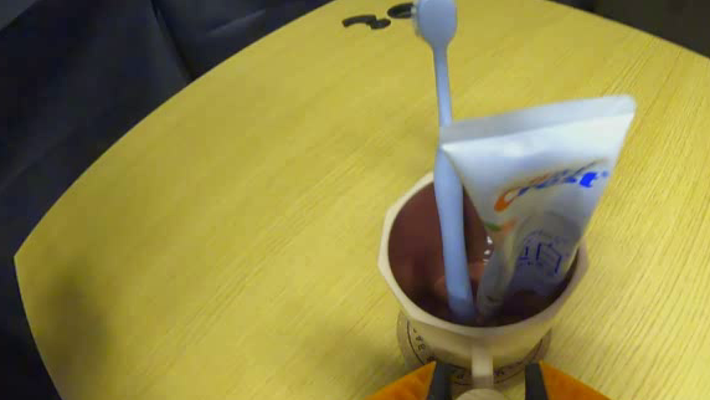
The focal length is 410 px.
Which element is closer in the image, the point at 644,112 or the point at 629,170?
the point at 629,170

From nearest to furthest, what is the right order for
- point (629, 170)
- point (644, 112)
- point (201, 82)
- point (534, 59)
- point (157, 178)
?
1. point (629, 170)
2. point (644, 112)
3. point (534, 59)
4. point (157, 178)
5. point (201, 82)

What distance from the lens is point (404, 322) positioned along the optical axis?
8.84 inches

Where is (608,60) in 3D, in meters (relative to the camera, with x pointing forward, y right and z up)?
(0.324, 0.246, 0.166)

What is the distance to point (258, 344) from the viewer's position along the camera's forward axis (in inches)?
9.51

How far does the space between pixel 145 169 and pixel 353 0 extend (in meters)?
0.398

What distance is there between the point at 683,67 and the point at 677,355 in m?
0.339

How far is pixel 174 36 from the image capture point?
0.768 meters

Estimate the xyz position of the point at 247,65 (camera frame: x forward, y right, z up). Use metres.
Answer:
(0.482, -0.149, 0.190)

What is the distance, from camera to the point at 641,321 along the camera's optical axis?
0.176 m

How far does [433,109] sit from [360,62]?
13.1cm

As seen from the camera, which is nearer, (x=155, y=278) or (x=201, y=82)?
(x=155, y=278)

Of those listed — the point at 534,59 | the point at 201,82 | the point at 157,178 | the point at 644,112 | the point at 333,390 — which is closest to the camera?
the point at 333,390

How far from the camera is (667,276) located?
0.185 meters

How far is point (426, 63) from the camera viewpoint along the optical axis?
384mm

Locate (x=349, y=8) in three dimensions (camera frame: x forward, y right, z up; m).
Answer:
(0.528, -0.028, 0.312)

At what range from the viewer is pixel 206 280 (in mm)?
285

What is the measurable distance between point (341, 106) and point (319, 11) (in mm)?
282

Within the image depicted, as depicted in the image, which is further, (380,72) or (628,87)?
(380,72)

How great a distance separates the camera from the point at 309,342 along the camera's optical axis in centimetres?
23.3

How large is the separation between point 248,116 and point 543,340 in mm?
354

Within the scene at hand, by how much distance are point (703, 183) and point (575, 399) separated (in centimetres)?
23.8

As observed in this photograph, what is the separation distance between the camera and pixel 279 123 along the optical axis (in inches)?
14.92
